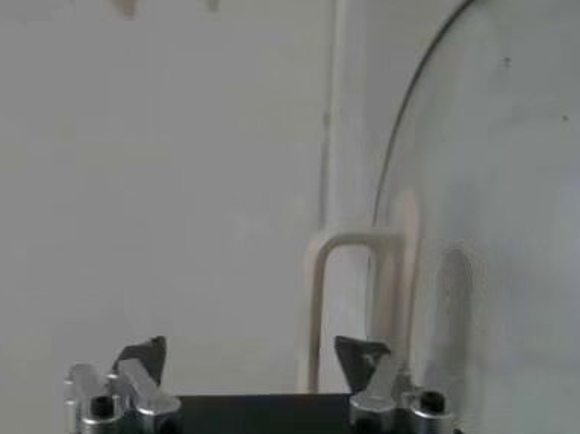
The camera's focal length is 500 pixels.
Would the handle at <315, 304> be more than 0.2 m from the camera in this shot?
Yes
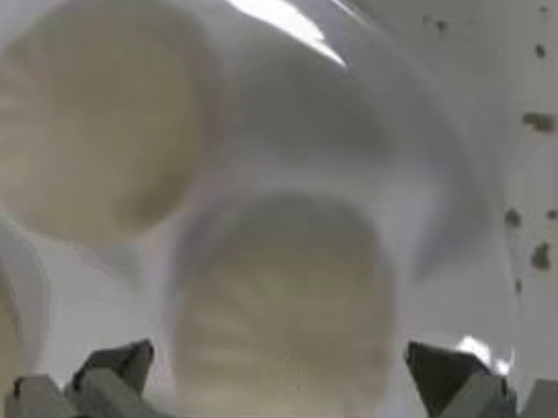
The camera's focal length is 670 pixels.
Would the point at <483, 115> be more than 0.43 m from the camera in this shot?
No
